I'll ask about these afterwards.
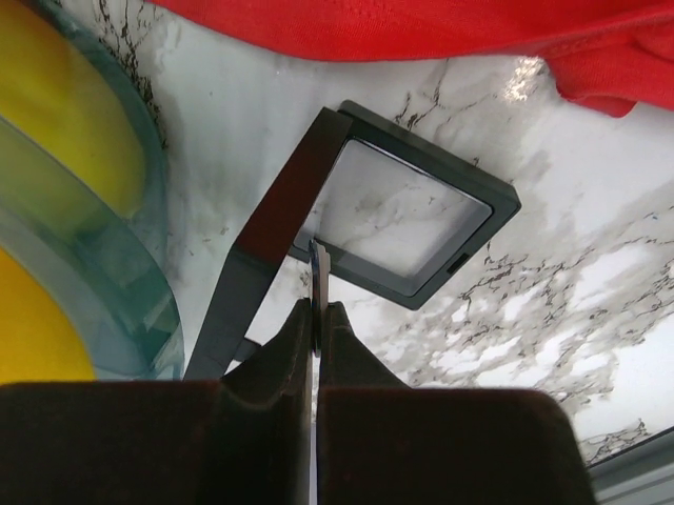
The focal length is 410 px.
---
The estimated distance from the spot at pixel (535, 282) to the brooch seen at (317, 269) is 3.9 in.
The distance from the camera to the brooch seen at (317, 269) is 5.8 in.
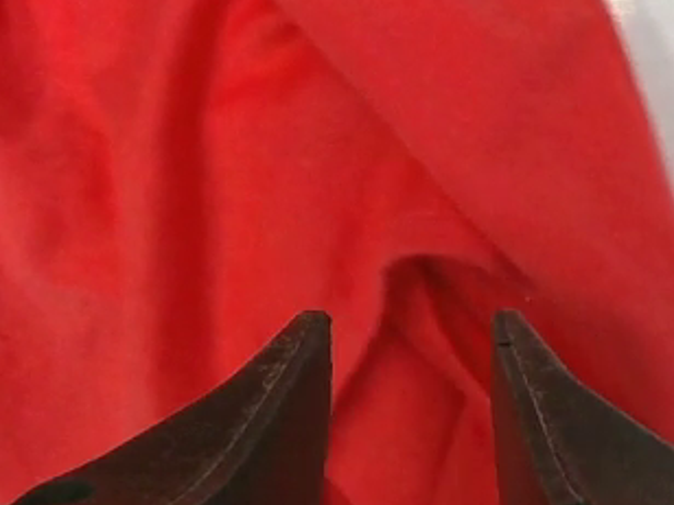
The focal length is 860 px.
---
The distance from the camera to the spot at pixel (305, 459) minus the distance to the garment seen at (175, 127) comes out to -3.4 in.
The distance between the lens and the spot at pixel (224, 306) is 8.6 in.
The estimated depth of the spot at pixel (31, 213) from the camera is 8.7 in.
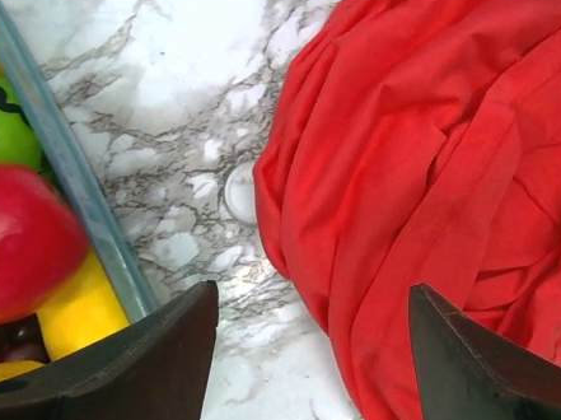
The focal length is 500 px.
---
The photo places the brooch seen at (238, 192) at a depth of 13.2 in.
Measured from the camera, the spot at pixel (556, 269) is 11.2 in away.
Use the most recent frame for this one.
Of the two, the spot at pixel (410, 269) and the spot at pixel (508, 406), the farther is the spot at pixel (410, 269).
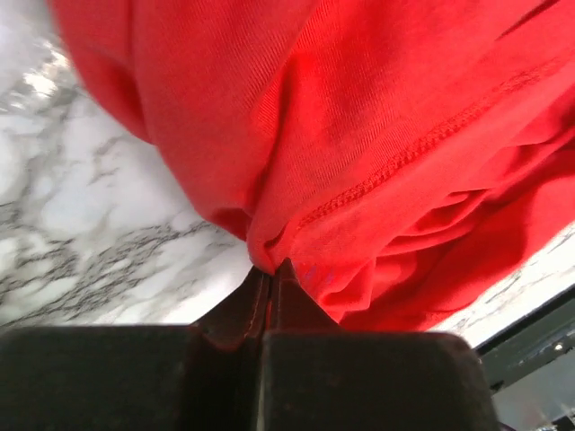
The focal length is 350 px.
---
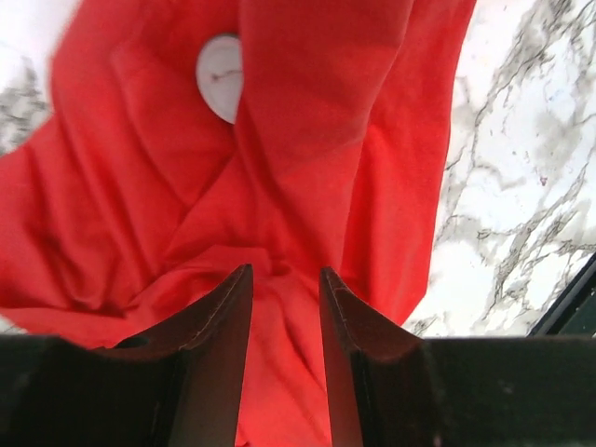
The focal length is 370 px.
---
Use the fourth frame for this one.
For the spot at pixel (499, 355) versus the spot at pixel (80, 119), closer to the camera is the spot at pixel (80, 119).
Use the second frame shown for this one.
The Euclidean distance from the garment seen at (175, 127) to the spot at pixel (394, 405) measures 3.3 in.
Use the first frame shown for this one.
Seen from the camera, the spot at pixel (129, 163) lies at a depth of 5.3 in.
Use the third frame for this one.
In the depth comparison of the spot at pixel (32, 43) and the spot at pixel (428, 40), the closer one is the spot at pixel (428, 40).
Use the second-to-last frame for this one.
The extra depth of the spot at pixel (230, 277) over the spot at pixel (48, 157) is 2.2 in.
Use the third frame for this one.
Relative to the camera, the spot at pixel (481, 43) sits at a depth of 11.6 in.
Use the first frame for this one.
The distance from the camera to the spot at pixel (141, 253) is 3.7 in.
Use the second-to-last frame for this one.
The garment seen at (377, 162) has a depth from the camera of 4.3 in.
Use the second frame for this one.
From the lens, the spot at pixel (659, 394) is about 6.9 in away.
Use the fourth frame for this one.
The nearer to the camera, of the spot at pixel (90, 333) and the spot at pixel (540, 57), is the spot at pixel (90, 333).
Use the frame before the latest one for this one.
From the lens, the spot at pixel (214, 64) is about 3.5 in away.
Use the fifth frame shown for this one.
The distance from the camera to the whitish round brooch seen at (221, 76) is 7.1 in.
